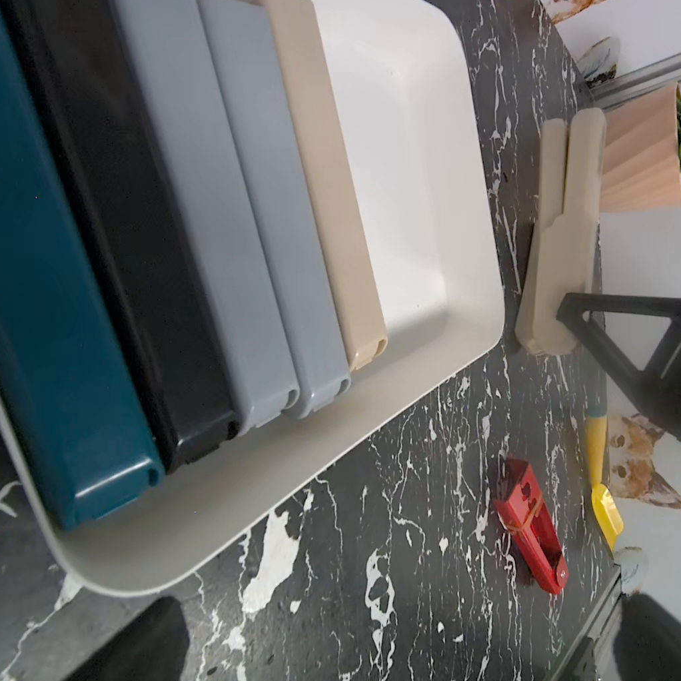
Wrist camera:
(1) Going 29 cm along the direction the fingers point: short of the beige bar @ (296, 32) still? (Y/N)
Solution: N.
(2) Does the beige bar @ (296, 32) lie left or right of the jaws?
Solution: Left.
(3) From what the wrist cam shows, up or down to be dead-on the beige bar @ (296, 32)?
Solution: Up.
